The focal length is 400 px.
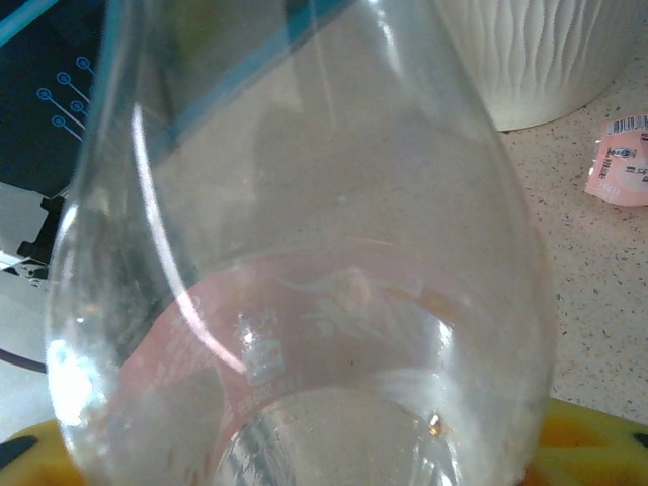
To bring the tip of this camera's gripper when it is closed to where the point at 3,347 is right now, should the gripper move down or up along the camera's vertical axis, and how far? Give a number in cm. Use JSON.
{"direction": "down", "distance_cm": 10.1}

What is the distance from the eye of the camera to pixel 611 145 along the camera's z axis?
29.0 centimetres

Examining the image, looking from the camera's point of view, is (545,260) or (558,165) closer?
(545,260)

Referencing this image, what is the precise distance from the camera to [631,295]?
0.29 meters

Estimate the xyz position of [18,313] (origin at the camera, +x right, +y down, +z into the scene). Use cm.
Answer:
(-43.4, 9.4, 55.4)

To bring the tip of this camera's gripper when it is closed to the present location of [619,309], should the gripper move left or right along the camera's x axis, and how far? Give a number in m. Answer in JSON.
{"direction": "right", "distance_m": 0.218}

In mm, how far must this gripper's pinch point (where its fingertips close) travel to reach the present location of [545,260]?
297

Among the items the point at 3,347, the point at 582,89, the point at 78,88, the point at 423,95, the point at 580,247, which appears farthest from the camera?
the point at 78,88

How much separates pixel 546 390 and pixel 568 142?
0.760ft

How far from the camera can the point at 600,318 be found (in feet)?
0.96

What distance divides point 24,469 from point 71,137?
715 mm

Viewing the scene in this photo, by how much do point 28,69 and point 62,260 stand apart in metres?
0.38

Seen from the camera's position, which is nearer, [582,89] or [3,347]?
[582,89]

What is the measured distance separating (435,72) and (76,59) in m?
0.55

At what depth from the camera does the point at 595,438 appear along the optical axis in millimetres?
62

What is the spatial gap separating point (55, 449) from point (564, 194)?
391 mm

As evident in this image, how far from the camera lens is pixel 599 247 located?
31.7cm

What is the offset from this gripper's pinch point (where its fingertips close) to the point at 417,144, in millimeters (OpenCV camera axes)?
(62, -106, 180)

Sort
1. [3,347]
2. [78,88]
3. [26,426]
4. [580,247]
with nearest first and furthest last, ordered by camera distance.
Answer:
[580,247]
[26,426]
[3,347]
[78,88]

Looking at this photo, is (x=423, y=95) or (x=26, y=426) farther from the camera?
(x=26, y=426)

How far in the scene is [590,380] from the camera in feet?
0.91

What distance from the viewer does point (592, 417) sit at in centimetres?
6.8

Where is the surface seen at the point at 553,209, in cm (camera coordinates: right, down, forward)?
(20.1, -3.3, 34.6)

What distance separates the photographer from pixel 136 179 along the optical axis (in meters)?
0.26

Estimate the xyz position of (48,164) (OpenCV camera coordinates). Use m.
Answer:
(-0.452, -0.134, 0.639)

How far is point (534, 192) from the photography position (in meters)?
0.36
